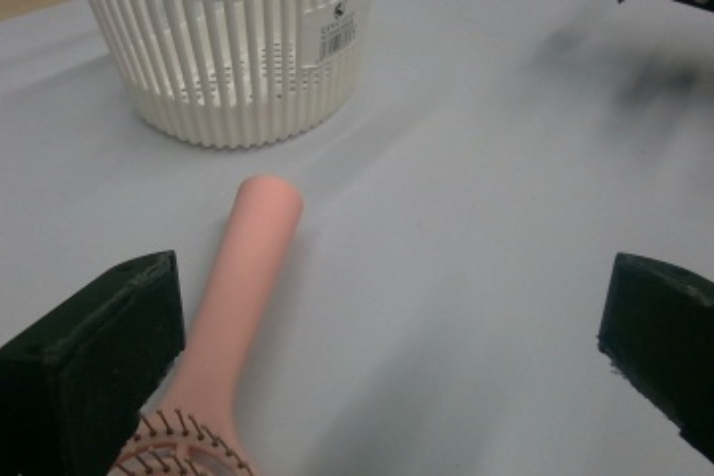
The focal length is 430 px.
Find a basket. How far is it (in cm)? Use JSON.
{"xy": [231, 68], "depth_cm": 20.5}
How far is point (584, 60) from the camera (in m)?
0.35
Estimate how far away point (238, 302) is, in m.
0.16
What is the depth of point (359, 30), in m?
0.24
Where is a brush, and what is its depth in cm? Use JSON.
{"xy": [238, 288], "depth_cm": 16.2}
